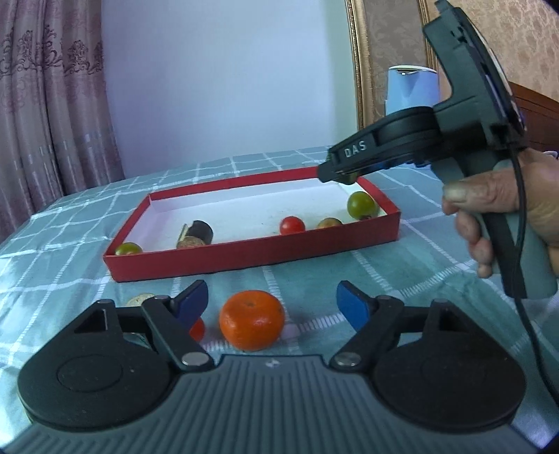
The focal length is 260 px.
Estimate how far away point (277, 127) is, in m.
1.137
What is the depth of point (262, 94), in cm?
107.2
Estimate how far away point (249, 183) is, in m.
0.402
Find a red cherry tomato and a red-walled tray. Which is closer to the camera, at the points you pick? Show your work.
Red cherry tomato: at (292, 224), depth ≈ 27.7 cm
Red-walled tray: at (243, 215), depth ≈ 35.1 cm
Comparison: 27.7 < 35.1
Closer: red cherry tomato
